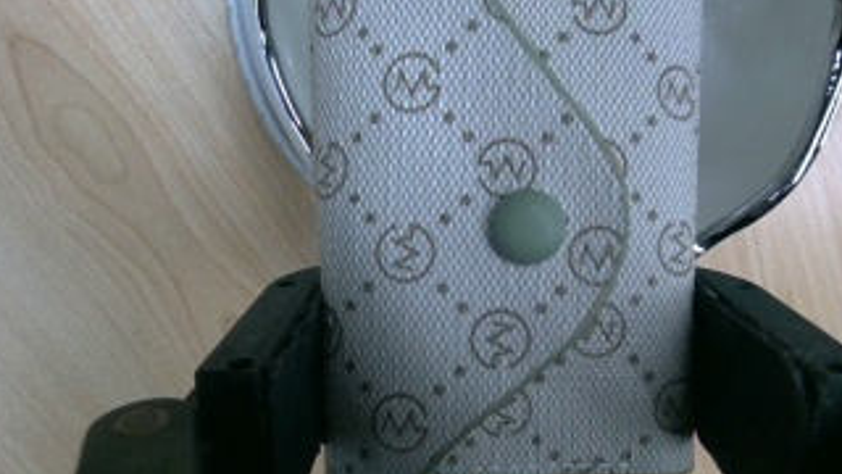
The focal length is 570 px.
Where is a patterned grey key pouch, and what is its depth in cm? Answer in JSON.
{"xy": [506, 64], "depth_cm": 7.1}
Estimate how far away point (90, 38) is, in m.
0.161
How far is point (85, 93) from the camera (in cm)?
16.3
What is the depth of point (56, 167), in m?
0.164
